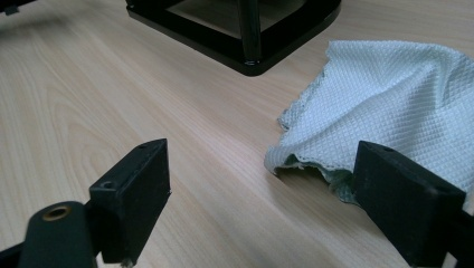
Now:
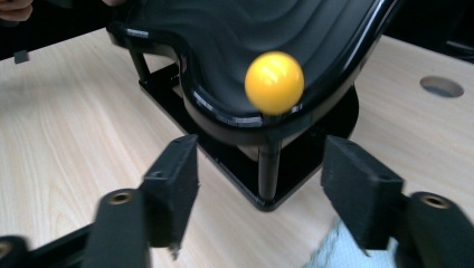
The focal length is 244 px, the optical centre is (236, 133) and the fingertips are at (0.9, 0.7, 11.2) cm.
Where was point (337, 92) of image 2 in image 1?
out of view
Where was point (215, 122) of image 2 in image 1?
out of view
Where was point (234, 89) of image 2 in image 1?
out of view
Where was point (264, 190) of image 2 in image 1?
[249, 50]
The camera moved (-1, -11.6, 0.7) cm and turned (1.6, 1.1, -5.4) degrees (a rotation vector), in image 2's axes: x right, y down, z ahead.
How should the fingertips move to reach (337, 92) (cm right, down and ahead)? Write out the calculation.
Match in image 1: out of view, so can't triangulate
Depth ≈ 14.6 cm
Right of the camera = (x - centre x) * depth / focal length = (337 - 236) * 14.6 / 244 = 6.0 cm
Down from the camera = (y - centre y) * depth / focal length = (92 - 133) * 14.6 / 244 = -2.5 cm
From the fingertips = (right, down, depth) - fingertips = (6.0, -2.5, 14.6) - (0.9, 0.7, 11.2) = (5.1, -3.2, 3.4) cm
Between the fingers? no
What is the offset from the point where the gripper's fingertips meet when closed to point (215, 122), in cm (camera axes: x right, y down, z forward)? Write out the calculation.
Match in image 1: out of view, so can't triangulate
Depth ≈ 16.1 cm
Right of the camera = (x - centre x) * depth / focal length = (215 - 236) * 16.1 / 244 = -1.4 cm
Down from the camera = (y - centre y) * depth / focal length = (122 - 133) * 16.1 / 244 = -0.7 cm
From the fingertips = (right, down, depth) - fingertips = (-1.4, -0.7, 16.1) - (0.9, 0.7, 11.2) = (-2.3, -1.4, 4.9) cm
Between the fingers? no
